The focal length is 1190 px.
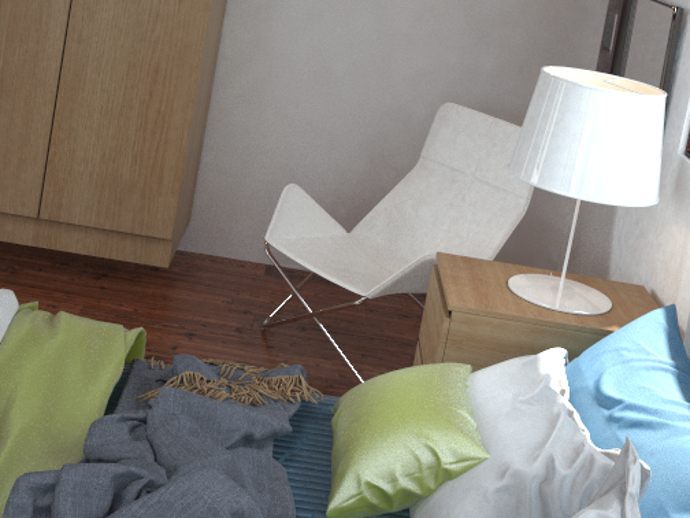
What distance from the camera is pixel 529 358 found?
275 cm

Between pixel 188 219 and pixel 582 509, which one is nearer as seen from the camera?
pixel 582 509

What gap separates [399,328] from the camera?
169 inches

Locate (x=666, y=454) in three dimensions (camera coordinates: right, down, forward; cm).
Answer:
(61, 36, 234)

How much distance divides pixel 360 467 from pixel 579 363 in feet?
2.20

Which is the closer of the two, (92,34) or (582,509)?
(582,509)

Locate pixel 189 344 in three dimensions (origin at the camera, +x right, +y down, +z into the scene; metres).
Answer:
(-0.48, 0.25, 3.84)

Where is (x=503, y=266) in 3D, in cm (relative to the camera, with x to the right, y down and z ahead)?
(44, 2, 339)

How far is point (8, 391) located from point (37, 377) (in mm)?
68

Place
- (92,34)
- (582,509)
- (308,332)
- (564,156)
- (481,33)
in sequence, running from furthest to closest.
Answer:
(481,33) → (308,332) → (92,34) → (564,156) → (582,509)

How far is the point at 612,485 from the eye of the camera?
207 centimetres

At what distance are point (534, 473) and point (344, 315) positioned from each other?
2107 millimetres

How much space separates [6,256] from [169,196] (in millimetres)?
692

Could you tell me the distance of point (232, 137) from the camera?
4543 mm

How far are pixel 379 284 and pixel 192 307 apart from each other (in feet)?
2.84

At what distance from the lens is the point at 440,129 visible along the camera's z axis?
4154 mm

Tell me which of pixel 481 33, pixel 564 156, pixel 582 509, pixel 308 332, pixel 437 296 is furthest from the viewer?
pixel 481 33

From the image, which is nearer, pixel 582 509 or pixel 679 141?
pixel 582 509

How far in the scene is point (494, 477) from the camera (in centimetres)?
228

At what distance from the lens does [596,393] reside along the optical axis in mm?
2627

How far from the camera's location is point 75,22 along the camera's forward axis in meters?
3.82

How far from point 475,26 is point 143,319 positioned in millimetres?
1607

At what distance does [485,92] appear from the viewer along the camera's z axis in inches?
177
